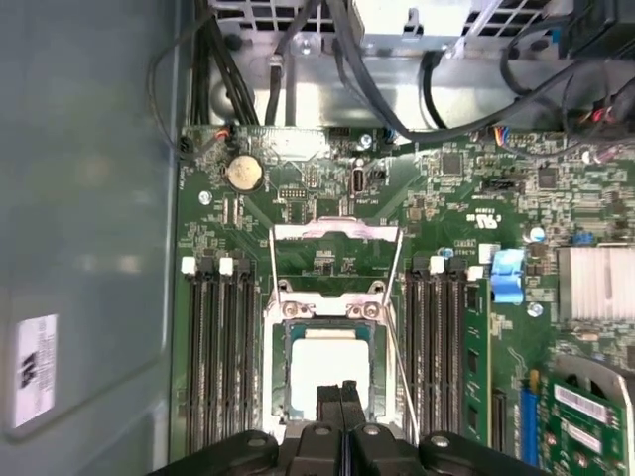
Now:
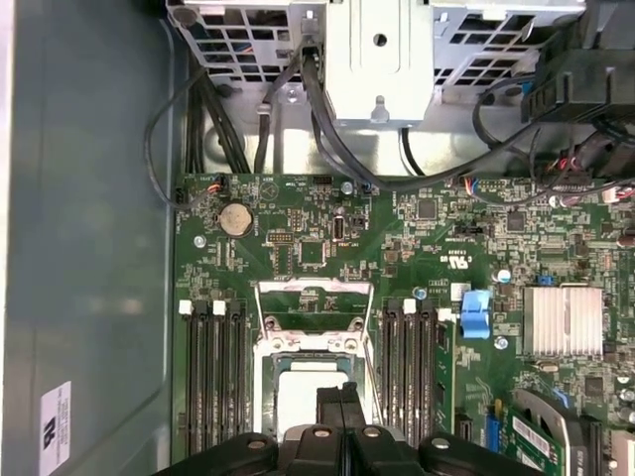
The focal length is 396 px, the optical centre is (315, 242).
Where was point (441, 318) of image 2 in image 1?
[471, 278]
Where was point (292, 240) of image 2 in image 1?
[306, 197]
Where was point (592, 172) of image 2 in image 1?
[629, 124]
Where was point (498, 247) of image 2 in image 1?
[529, 205]
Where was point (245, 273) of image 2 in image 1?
[254, 232]
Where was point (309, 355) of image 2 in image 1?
[324, 322]
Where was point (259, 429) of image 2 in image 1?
[269, 407]
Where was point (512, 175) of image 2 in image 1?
[541, 130]
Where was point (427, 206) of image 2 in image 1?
[451, 161]
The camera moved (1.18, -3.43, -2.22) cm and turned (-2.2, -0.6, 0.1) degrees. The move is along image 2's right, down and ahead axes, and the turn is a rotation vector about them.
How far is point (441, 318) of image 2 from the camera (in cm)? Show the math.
In image 1: (471, 278)
Lens distortion: small
Without the rotation = (471, 278) rotated by (2.2, 0.6, -0.1) degrees = (475, 263)
Disparity in y = 263 - 318 = -55 px
Pixels from centre = 263 - 242 = 21 px
Depth = (focal length × move down - pixels from centre × move ahead) / disparity = (396 × (-3.43) - 21 × (-2.22)) / (-55) = (-1358.28 - (-46.62)) / (-55) = -1311.66 / (-55) = 23.8 cm
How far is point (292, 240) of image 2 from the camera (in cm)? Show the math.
In image 1: (306, 197)
Lens distortion: small
Without the rotation = (306, 197) rotated by (2.2, 0.6, -0.1) degrees = (310, 182)
Disparity in y = 182 - 240 = -58 px
Pixels from centre = 182 - 242 = -60 px
Depth = (focal length × move down - pixels from centre × move ahead) / disparity = (396 × (-3.43) - (-60) × (-2.22)) / (-58) = (-1358.28 - 133.2) / (-58) = -1491.48 / (-58) = 25.7 cm
